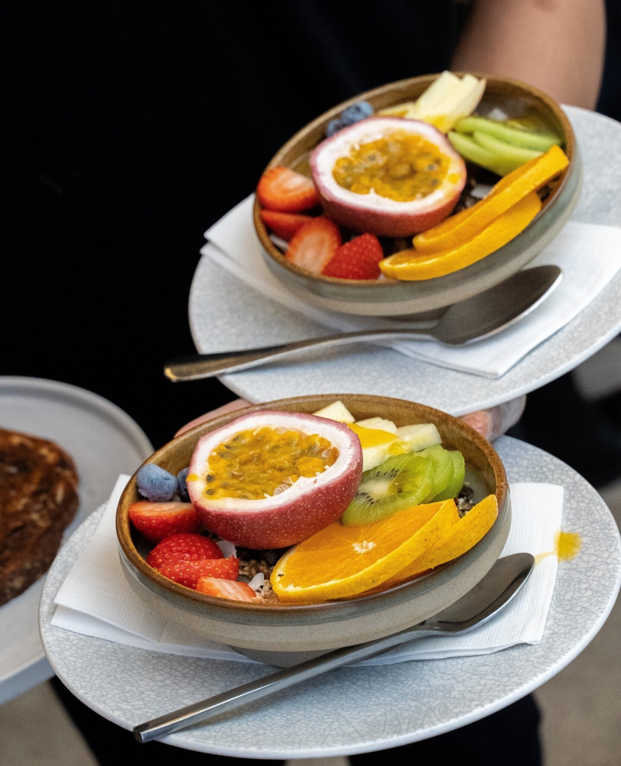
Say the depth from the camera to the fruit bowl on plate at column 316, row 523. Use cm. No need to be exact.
About 55 centimetres.

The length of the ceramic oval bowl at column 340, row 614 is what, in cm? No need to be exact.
Around 15 centimetres long.

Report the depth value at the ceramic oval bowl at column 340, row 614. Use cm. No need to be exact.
Depth: 50 centimetres.

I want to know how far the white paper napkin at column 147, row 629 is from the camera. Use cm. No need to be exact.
It's 58 centimetres away.

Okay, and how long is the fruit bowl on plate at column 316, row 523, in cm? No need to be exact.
It measures roughly 16 centimetres.

